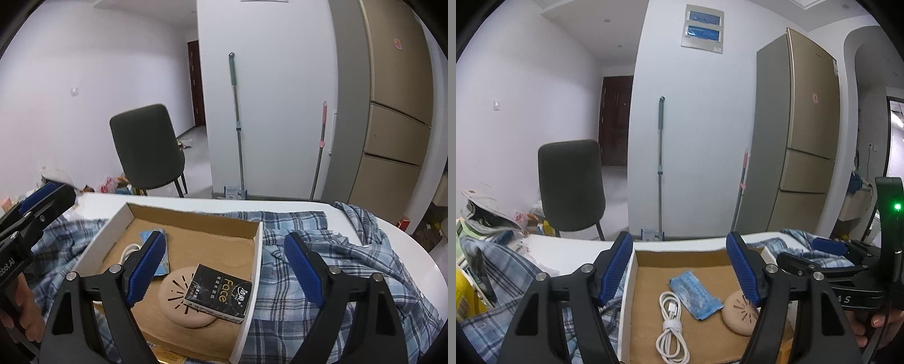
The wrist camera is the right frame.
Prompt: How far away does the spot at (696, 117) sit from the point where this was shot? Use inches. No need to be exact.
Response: 47 inches

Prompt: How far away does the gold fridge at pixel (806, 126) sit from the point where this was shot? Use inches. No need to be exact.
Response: 30 inches

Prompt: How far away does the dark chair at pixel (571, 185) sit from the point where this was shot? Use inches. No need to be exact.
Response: 31 inches

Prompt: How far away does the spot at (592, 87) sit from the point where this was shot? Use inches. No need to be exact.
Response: 109 inches

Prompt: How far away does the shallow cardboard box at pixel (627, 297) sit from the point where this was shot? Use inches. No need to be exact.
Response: 7 inches

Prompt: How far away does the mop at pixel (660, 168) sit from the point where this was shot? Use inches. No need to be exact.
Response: 50 inches

